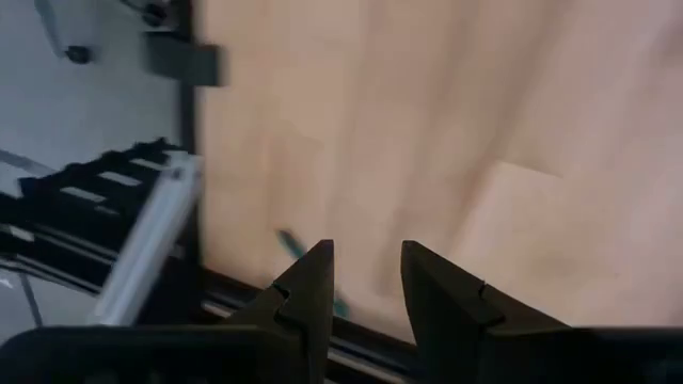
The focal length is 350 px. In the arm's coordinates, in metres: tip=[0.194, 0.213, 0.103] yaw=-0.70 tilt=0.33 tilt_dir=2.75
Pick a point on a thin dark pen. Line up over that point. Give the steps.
Thin dark pen: at (288, 244)
Spot straight below the gripper: (414, 146)
Error right in the image ≈ -0.087 m
Error up in the image ≈ -0.086 m
Image right, in the arm's axes = (cos(yaw), sin(yaw)) = (cos(-0.70), sin(-0.70)) = (0.765, -0.644)
Image up, in the arm's axes = (-sin(yaw), cos(yaw)) = (0.644, 0.765)
Move = error right × image right + error up × image up = -0.087 × (0.765, -0.644) + (-0.086) × (0.644, 0.765) = (-0.122, -0.010) m
Goal = tip + move = (0.194, 0.213) + (-0.122, -0.010) = (0.072, 0.203) m
Distance to move = √((-0.122)² + (-0.010)²) = 0.122 m
Lined up before the move (within 0.02 m)? 0.122 ≥ 0.02, so no
